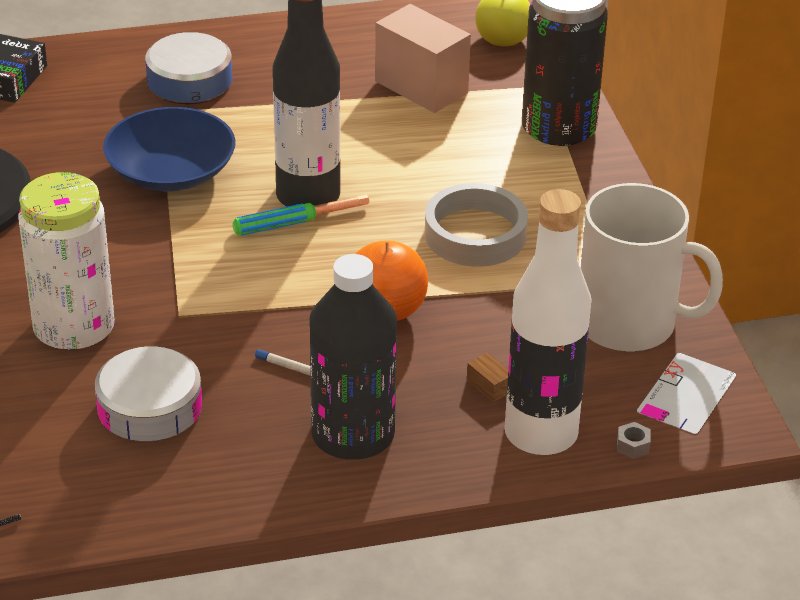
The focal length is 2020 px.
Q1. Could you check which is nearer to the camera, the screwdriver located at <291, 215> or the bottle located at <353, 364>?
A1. The closer one is the bottle.

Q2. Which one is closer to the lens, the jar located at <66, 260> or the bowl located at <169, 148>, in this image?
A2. It looks like the jar is nearer.

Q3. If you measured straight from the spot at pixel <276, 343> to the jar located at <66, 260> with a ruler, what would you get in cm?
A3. Just about 20 centimetres.

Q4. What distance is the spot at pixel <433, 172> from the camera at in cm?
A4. Approximately 190 centimetres.

